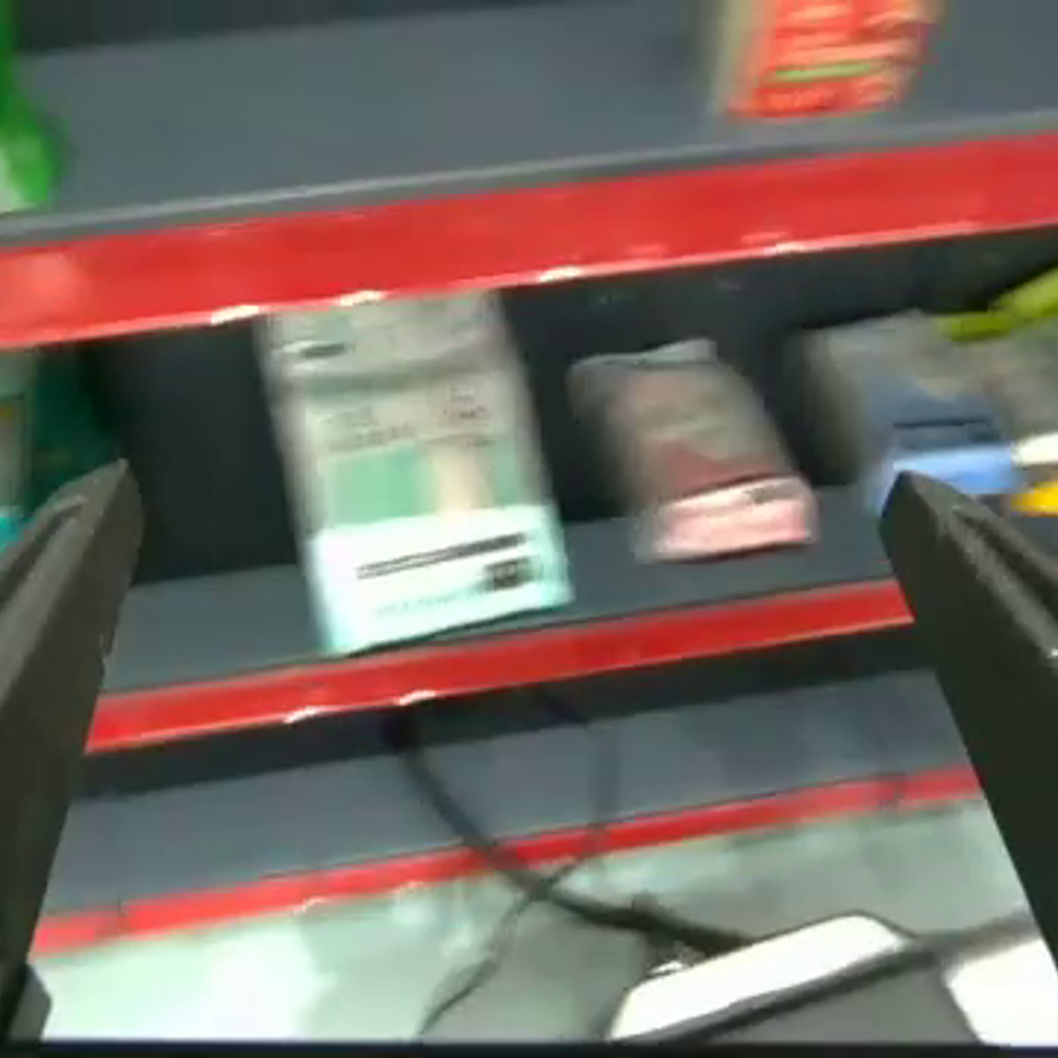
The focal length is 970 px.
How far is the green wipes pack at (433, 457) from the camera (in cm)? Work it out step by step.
Actual span ≈ 18.3 cm
Opposite edges: (296, 488), (534, 435)
Span in the image = √((534 - 296)² + (488 - 435)²) = 244 px
Depth = focal length × actual span / span in the image = 970 × 18.3 / 244 = 72.8 cm
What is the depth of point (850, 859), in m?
1.096
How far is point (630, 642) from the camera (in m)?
0.749
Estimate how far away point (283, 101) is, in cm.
42.6
